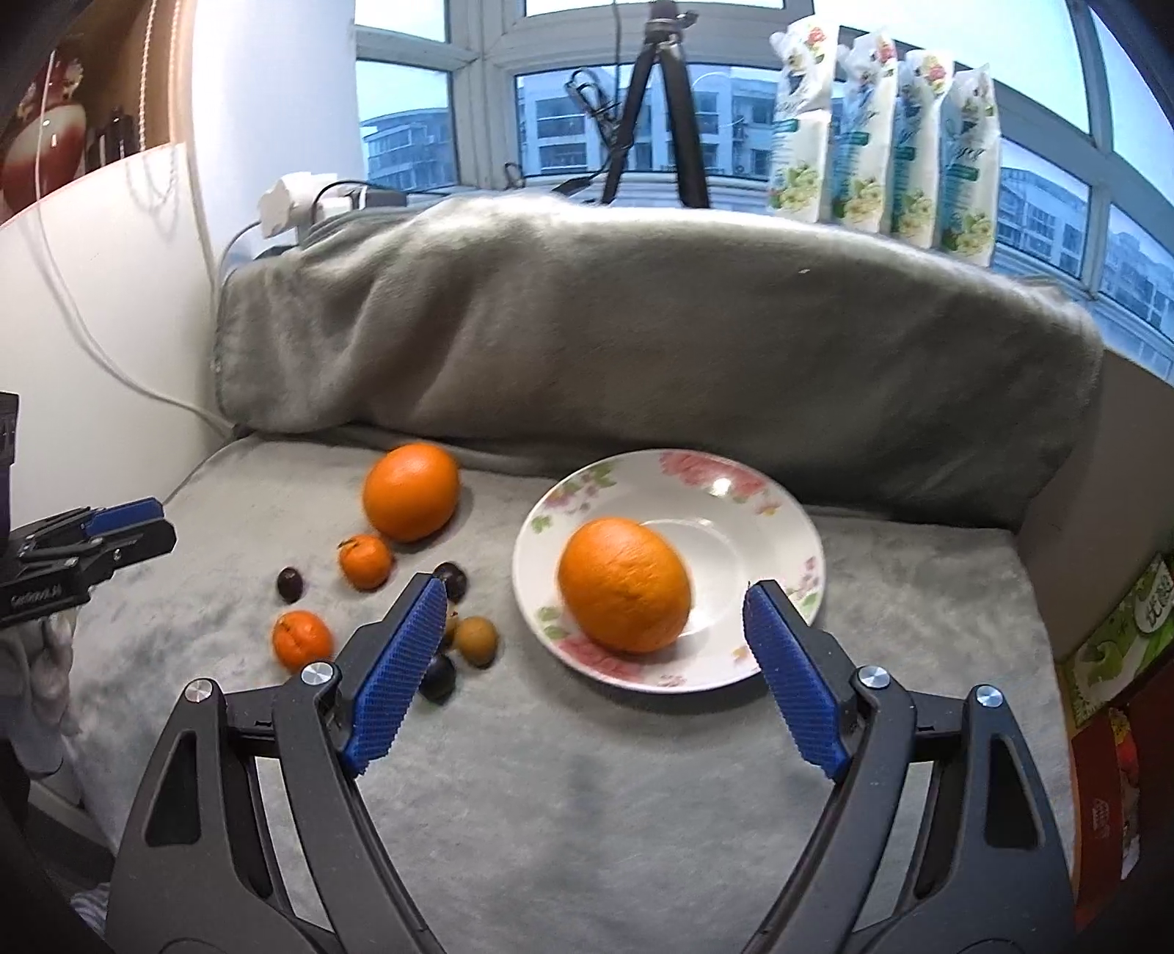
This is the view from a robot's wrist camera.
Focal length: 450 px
If this photo were flipped left-to-right, on which side would the tiny orange fruit seen at column 365, row 558 appear, left or right?
Right
Suppose I rotate this shot 90° counterclockwise to make it portrait. Will the tiny orange fruit seen at column 365, row 558 sit higher or lower in the frame than the smooth orange seen at column 625, row 588?
Lower
Which one would leave more free room on a small plate if set down on it, the floral plate seen at column 735, row 528 or the tiny orange fruit seen at column 365, row 558?
The tiny orange fruit
Held at the same distance in front of a wrist camera, which would block more of the view, the tiny orange fruit seen at column 365, row 558 or the floral plate seen at column 735, row 528?
The floral plate
